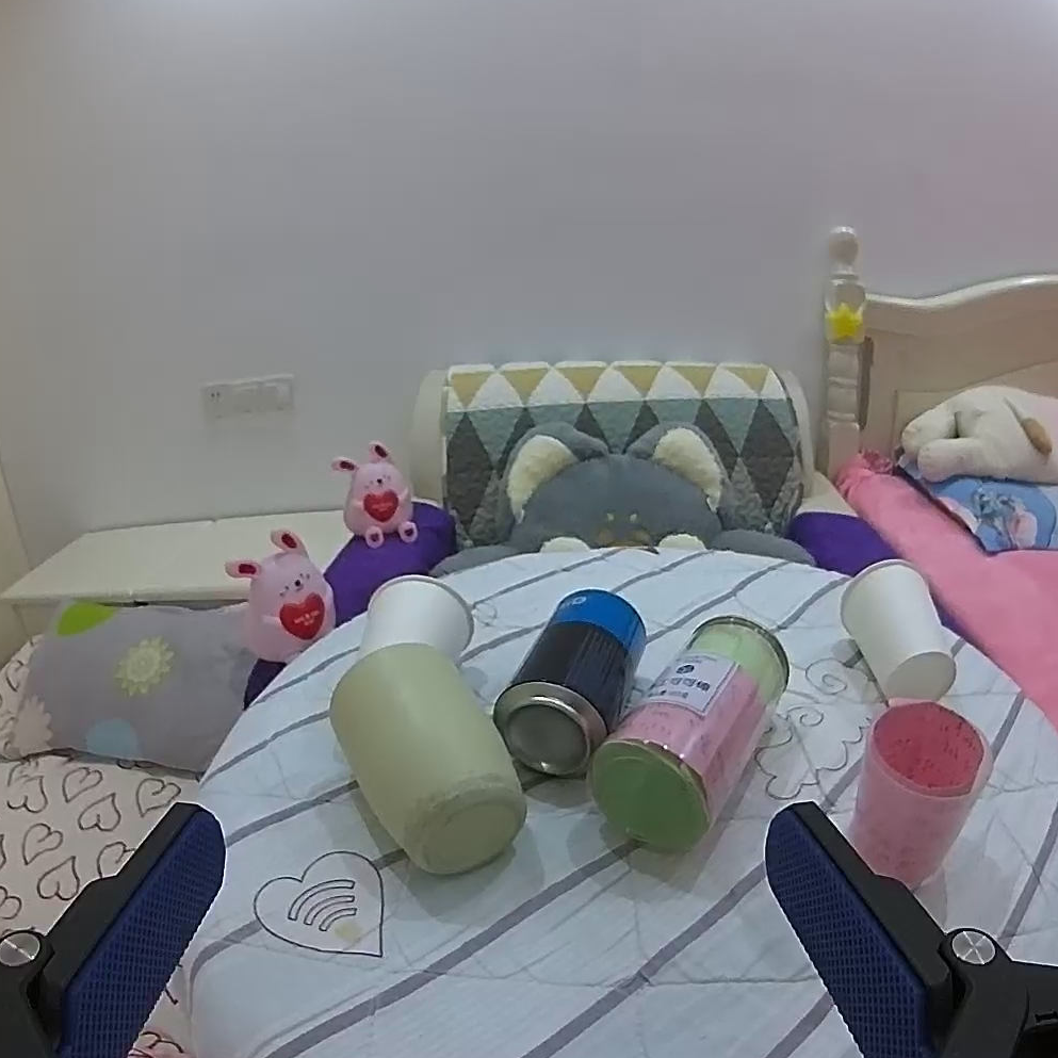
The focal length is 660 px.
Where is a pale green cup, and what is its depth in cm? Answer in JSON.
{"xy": [425, 752], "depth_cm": 28.8}
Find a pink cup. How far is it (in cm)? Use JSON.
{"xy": [928, 757], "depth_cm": 26.8}
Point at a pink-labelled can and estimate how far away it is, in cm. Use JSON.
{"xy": [662, 781], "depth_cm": 27.5}
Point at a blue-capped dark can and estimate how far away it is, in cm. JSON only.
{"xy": [567, 694], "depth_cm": 32.2}
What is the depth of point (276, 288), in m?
1.24
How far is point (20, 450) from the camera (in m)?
1.52
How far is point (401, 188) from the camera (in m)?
1.09
